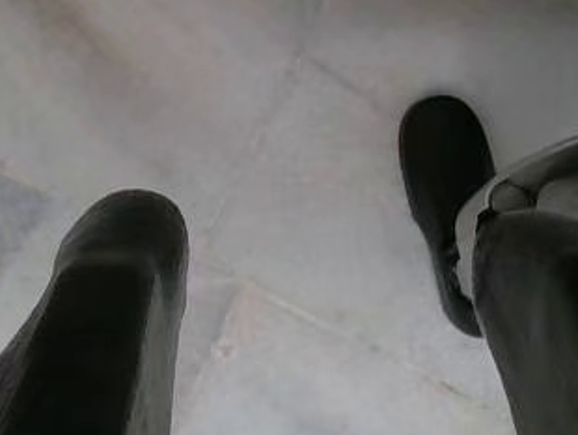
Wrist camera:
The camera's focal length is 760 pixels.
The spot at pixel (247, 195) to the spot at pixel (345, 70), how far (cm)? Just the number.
13.4
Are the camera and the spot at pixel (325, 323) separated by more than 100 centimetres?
No.
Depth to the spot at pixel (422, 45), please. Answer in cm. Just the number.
61.3
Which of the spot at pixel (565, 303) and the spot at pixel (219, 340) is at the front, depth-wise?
spot at pixel (565, 303)
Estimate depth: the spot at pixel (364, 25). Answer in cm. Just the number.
61.3
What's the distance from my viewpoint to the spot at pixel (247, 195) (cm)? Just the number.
64.8
